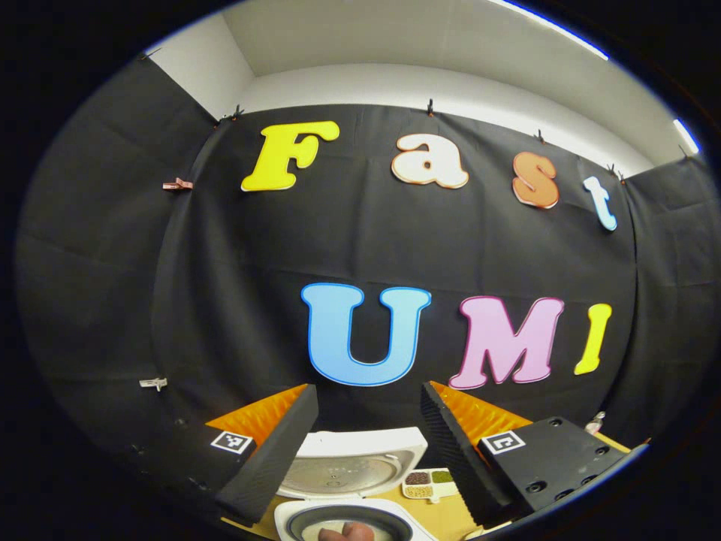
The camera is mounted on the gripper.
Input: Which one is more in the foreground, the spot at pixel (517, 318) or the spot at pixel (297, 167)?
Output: the spot at pixel (517, 318)
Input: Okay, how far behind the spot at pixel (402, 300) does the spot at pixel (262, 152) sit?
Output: 9.6 cm
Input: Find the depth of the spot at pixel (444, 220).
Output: 62.9 cm
